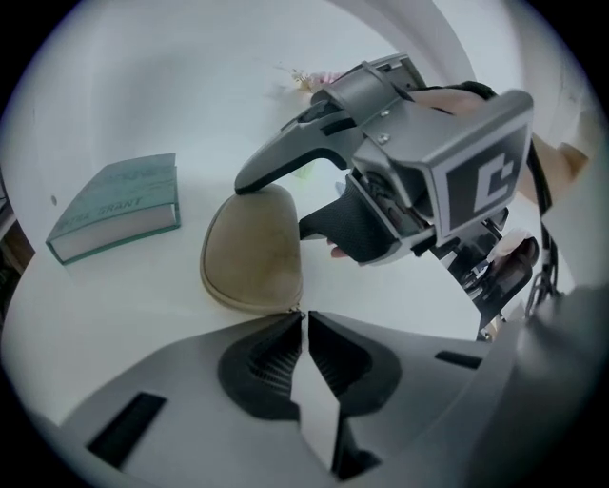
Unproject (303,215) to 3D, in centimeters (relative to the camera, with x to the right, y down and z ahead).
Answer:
(-0.4, -4.8, 24.1)

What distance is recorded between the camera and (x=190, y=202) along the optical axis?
0.17 metres

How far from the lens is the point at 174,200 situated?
16.5 cm

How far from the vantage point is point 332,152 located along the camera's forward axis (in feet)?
0.34

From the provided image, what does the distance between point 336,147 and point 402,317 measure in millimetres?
194

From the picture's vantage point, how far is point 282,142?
0.10m

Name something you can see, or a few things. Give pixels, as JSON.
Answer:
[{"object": "case", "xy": [255, 251]}]

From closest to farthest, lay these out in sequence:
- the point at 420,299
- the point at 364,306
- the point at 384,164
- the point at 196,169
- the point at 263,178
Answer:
the point at 384,164 → the point at 263,178 → the point at 364,306 → the point at 420,299 → the point at 196,169

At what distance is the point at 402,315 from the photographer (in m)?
0.14

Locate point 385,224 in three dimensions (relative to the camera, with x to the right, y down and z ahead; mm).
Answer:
(66, -16, 108)

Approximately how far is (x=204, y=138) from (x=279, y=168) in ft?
1.25

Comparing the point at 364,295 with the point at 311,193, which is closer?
the point at 364,295

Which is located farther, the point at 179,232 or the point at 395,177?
the point at 179,232

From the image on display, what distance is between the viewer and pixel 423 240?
0.302 ft

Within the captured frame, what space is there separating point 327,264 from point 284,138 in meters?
0.14

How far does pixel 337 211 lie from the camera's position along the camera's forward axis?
0.15 m

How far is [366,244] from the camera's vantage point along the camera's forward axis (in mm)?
122

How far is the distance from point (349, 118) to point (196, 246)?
7.01 inches
